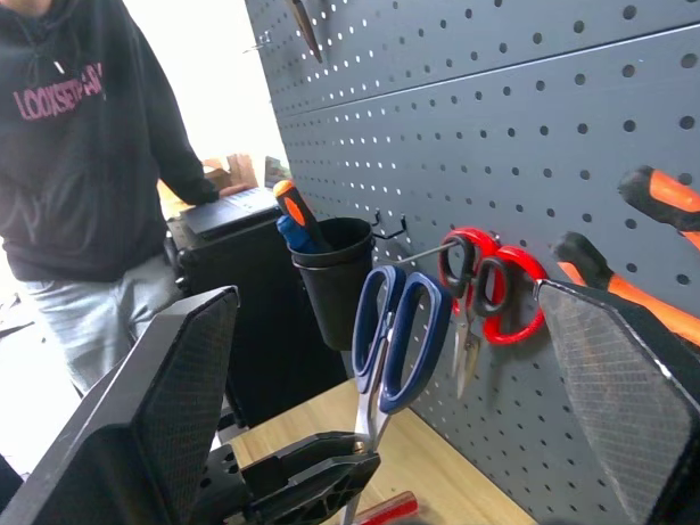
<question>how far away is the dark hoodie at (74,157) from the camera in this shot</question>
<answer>85.8 centimeters</answer>
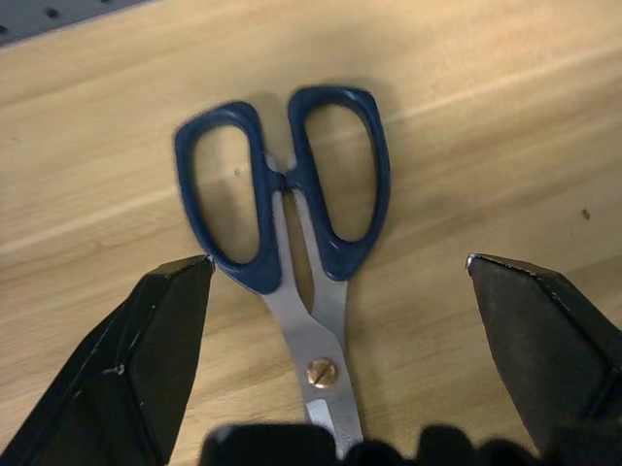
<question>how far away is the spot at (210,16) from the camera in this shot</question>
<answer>17.7 centimeters</answer>
